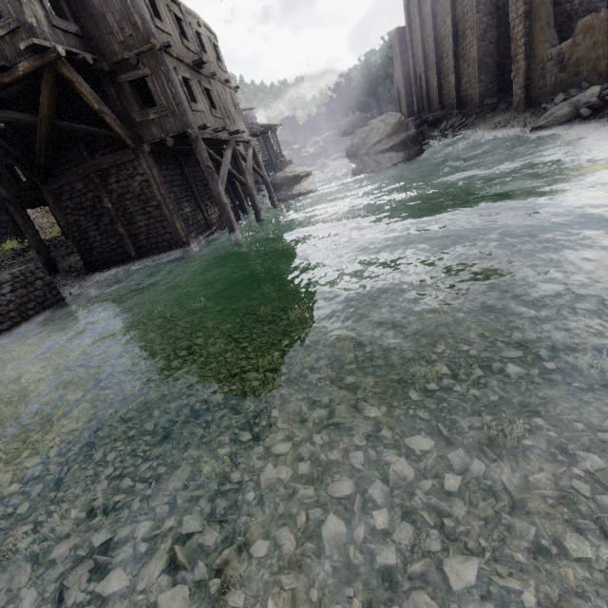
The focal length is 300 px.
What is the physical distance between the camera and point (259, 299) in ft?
24.7

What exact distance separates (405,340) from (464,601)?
300 cm

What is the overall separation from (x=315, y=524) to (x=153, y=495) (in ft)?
6.23

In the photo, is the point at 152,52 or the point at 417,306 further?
the point at 152,52

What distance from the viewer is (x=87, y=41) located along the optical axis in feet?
35.3

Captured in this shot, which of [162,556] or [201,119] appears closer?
[162,556]

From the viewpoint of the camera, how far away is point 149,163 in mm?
12289

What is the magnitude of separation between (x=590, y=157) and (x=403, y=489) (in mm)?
12050

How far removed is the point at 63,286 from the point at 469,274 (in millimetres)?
15395

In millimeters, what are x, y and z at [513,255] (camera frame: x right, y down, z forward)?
(4151, -969, 6023)

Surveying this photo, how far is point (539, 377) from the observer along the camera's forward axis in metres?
3.33

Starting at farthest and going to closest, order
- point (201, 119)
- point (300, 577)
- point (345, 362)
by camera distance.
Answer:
point (201, 119), point (345, 362), point (300, 577)

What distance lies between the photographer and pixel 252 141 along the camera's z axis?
2012 cm

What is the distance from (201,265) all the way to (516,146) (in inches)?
575

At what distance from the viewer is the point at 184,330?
23.0 feet

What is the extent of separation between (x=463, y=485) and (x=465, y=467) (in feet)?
0.54

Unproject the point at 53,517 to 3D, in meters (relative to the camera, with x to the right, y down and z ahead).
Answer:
(-2.77, 2.36, 3.37)

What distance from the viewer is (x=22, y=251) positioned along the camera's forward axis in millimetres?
17812

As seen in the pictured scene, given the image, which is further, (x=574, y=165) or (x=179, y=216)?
(x=179, y=216)

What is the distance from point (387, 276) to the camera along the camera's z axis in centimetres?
677

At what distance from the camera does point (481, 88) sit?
22375mm

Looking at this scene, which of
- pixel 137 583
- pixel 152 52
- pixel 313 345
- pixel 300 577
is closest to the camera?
pixel 300 577

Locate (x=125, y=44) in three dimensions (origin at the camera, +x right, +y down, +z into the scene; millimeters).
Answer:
(-6331, -9235, 10805)
